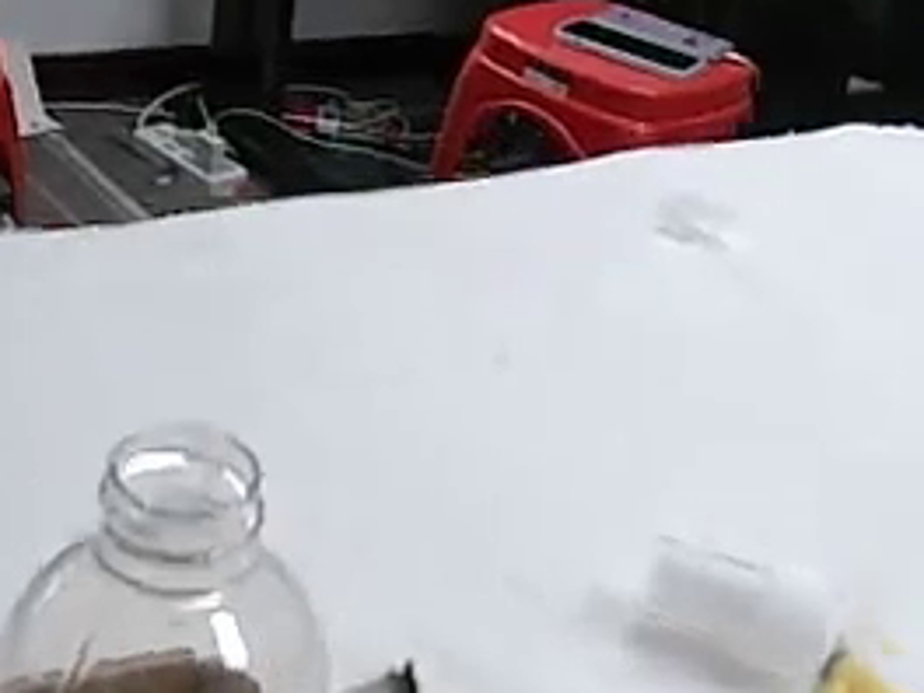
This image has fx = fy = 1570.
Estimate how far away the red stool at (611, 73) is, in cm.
165.2
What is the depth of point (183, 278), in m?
0.441
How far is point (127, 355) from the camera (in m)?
0.405
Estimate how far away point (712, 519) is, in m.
0.397
